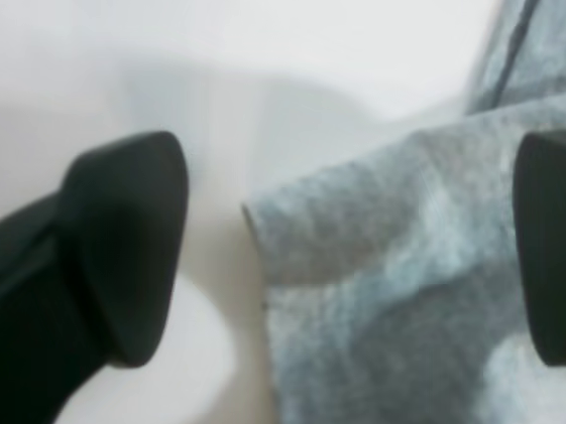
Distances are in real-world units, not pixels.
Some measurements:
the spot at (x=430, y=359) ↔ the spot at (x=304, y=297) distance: 37 millimeters
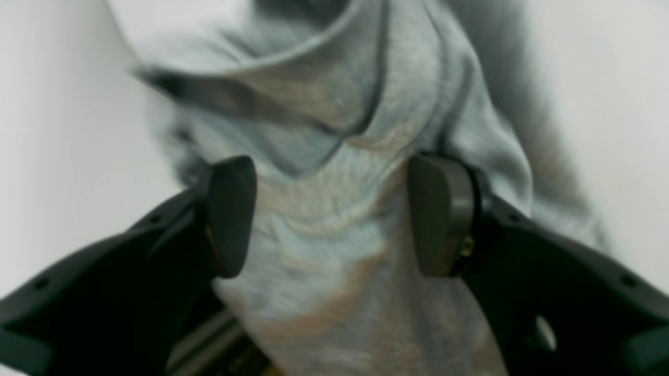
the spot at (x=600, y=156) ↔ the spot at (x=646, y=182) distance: 17 millimeters
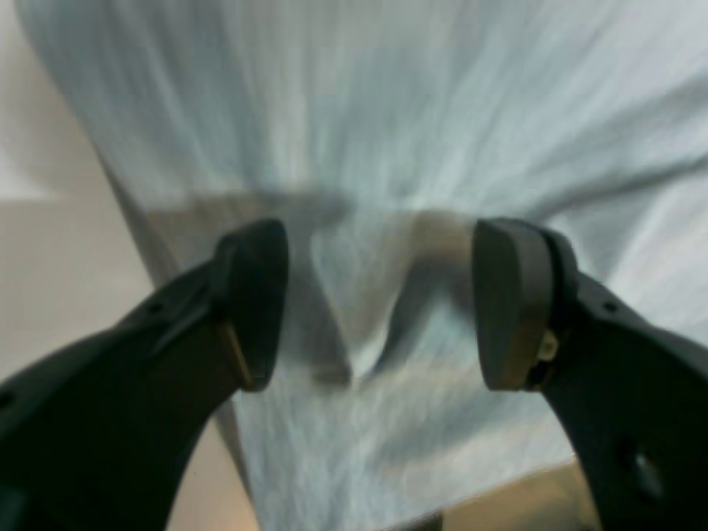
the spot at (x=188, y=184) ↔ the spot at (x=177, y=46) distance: 41 millimeters
